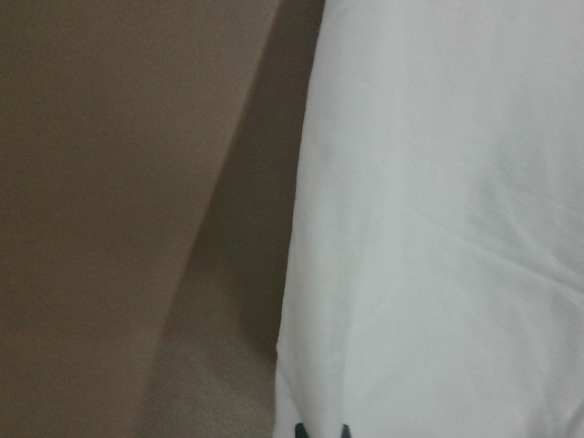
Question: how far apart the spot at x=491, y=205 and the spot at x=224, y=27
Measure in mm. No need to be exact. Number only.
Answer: 159

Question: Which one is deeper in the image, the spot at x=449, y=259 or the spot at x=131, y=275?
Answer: spot at x=449, y=259

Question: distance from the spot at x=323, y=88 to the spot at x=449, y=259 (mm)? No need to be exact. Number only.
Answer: 107

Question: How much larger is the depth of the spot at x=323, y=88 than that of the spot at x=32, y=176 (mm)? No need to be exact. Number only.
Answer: 28

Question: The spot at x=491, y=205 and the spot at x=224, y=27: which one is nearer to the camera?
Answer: spot at x=224, y=27

